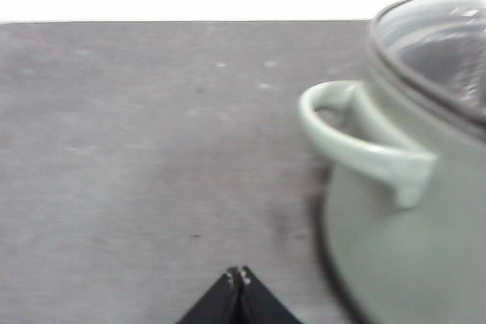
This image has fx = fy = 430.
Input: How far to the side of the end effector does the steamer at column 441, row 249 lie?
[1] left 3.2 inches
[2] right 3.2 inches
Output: 2
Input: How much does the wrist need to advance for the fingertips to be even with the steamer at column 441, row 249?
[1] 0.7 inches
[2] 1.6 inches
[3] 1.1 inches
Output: 2
